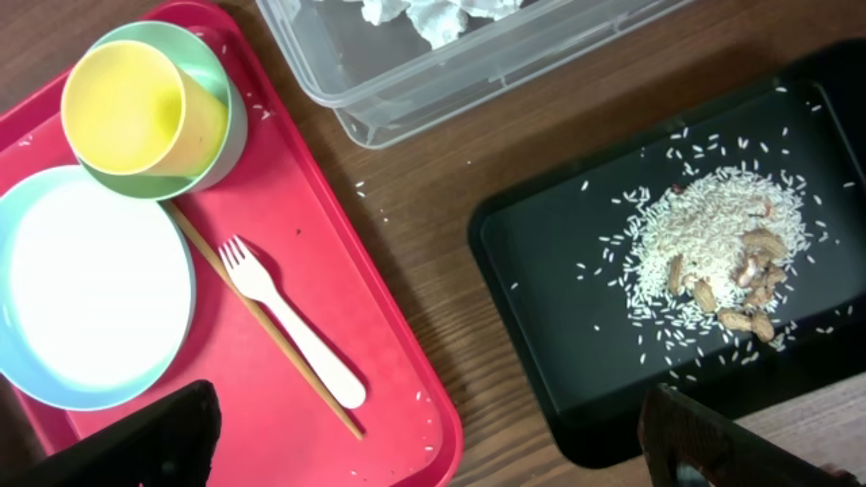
the plate located at (98, 276) left/right from fingers:
left by 0.26 m
tip-to-green bowl located at (169, 38) offset:
left by 0.17 m, up by 0.07 m, forward by 0.24 m
the red serving tray located at (287, 445) above/below tool axis (wrist cam):
down by 0.21 m
forward TCP travel left to the yellow cup located at (145, 121):
0.21 m
forward distance from the jaw tips along the gripper's pointing direction to the red serving tray located at (287, 445):
0.16 m
